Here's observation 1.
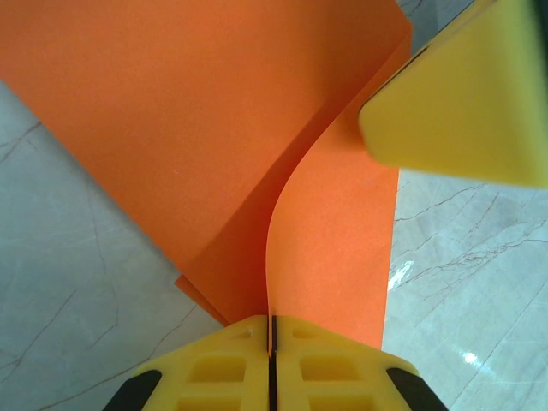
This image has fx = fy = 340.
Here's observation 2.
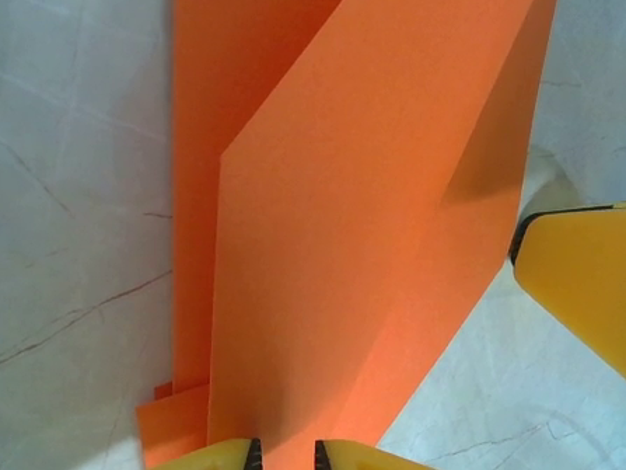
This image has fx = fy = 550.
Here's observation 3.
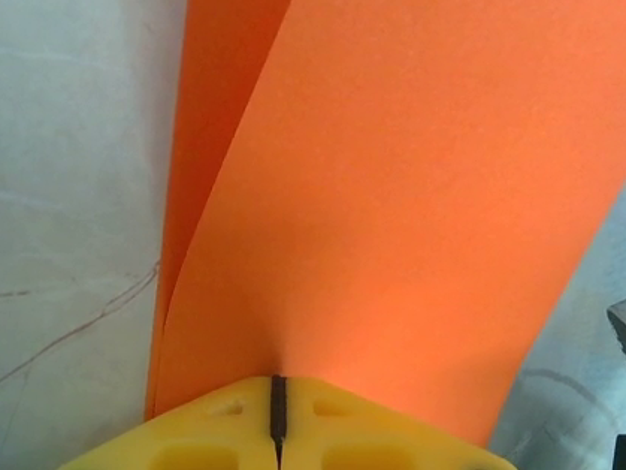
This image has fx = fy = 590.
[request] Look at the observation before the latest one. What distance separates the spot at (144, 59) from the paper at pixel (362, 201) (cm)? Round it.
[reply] 5 cm.
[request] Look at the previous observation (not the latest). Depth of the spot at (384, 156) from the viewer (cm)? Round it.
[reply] 11 cm.
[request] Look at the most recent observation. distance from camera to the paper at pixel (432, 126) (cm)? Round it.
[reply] 10 cm.
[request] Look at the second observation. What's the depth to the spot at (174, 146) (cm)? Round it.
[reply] 8 cm.
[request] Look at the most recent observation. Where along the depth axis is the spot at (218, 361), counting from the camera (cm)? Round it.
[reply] 8 cm.
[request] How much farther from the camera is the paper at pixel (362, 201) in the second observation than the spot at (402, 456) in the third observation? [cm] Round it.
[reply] 3 cm.
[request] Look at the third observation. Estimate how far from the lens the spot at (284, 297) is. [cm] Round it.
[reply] 9 cm.
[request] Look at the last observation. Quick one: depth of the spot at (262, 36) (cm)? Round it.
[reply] 7 cm.
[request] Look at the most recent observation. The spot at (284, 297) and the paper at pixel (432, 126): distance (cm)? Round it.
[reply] 4 cm.
